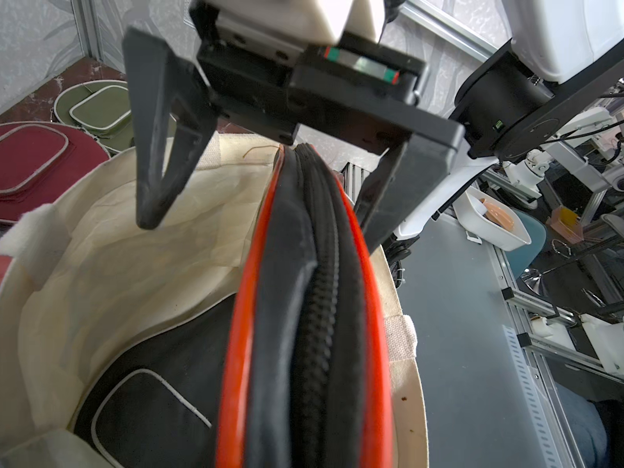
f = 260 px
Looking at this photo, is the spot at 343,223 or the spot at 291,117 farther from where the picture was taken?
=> Of the pair the spot at 343,223 and the spot at 291,117, the one farther out is the spot at 291,117.
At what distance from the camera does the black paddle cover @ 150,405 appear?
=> Measured from the camera, the black paddle cover @ 150,405 is 298 millimeters away.
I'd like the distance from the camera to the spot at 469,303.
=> From the viewpoint of this photo, the spot at 469,303 is 705 millimeters away.
